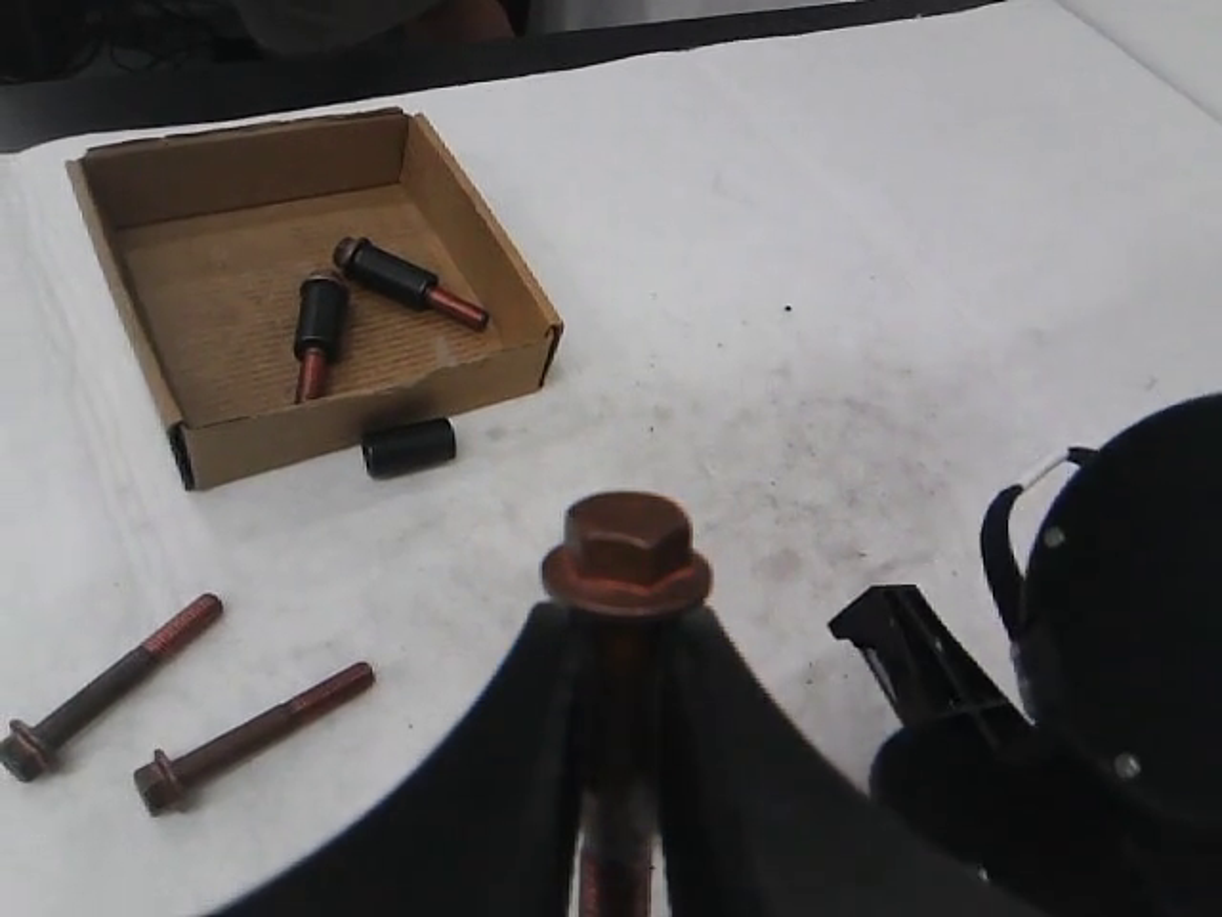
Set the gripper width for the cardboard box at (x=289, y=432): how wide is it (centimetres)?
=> 15.7 cm
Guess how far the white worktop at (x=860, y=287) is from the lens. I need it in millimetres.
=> 507 mm
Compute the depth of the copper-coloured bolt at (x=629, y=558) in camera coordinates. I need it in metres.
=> 0.107 m
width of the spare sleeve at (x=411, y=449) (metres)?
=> 0.019 m
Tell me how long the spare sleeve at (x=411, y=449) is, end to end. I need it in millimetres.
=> 36 mm
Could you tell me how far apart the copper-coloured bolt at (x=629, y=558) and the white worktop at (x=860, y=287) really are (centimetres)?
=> 43.0 cm
